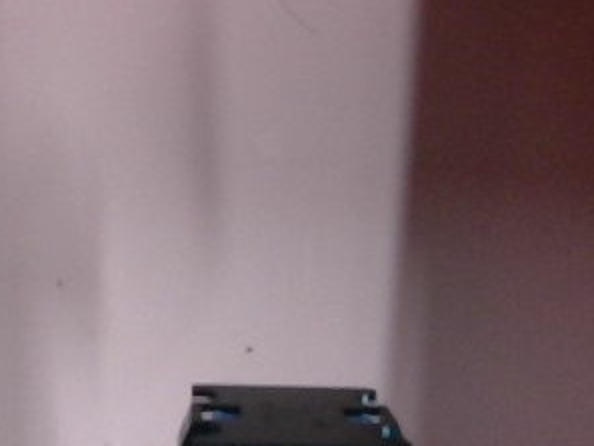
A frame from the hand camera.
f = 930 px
<question>depth of the spot at (245, 293)
A rough figure will do.</question>
<answer>24 cm</answer>
<question>Checking: how far is the spot at (55, 299) from my camera right now? A rough figure will do.</question>
<answer>23 cm</answer>
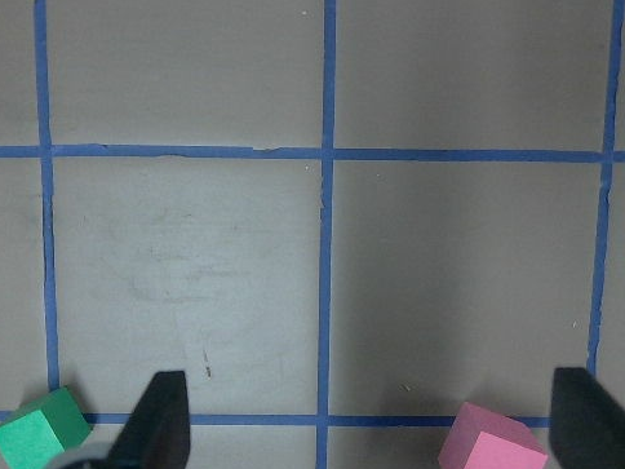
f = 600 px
<question>depth of the spot at (593, 407)
A rough figure will do.</question>
<answer>12 cm</answer>
<question>Checking: how far is the spot at (87, 137) from my camera right now? A rough figure will do.</question>
<answer>51 cm</answer>
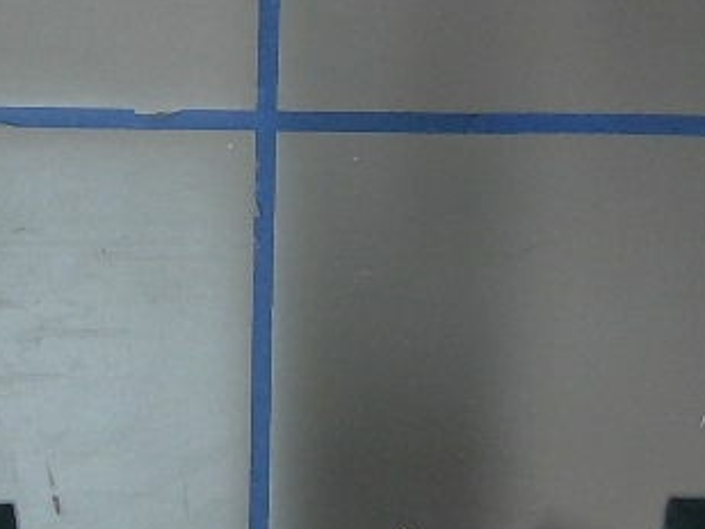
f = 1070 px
<question>depth of the spot at (361, 69)
A rough figure will do.</question>
<answer>51 cm</answer>
<question>Checking: how far is the spot at (190, 26) from my camera right now? A rough figure will do.</question>
<answer>50 cm</answer>
